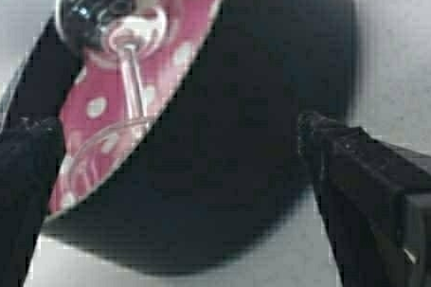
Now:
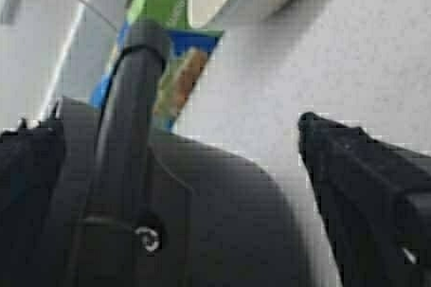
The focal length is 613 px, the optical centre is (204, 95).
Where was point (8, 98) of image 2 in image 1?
out of view
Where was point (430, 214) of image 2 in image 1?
on the gripper
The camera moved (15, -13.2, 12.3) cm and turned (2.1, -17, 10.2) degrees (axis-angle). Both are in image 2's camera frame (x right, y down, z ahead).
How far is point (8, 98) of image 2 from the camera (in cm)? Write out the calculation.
Same point in image 1: out of view, so can't triangulate
Depth ≈ 58.5 cm
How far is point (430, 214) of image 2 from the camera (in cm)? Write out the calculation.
Same point in image 1: it moves with the camera, so can't triangulate
Depth ≈ 7.7 cm
